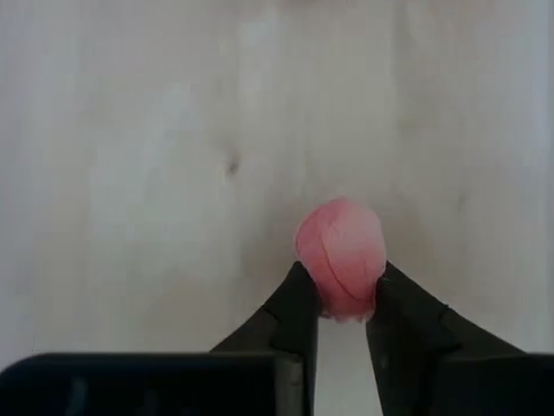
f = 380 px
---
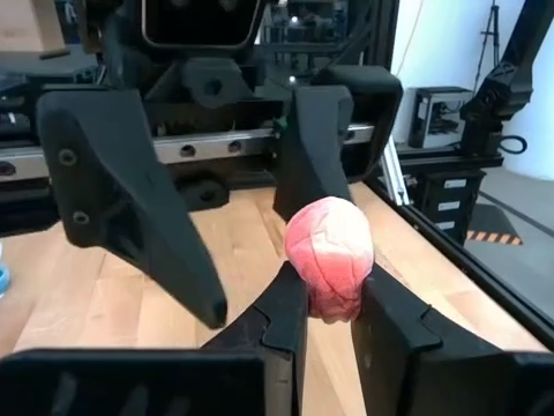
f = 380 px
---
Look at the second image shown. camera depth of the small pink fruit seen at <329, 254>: 4 inches.
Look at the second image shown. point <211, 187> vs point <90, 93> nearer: Point <90, 93>.
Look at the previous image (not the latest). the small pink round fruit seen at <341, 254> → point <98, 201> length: 3 inches.
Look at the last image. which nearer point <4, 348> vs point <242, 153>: Point <242, 153>.
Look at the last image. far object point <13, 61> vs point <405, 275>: Point <13, 61>.
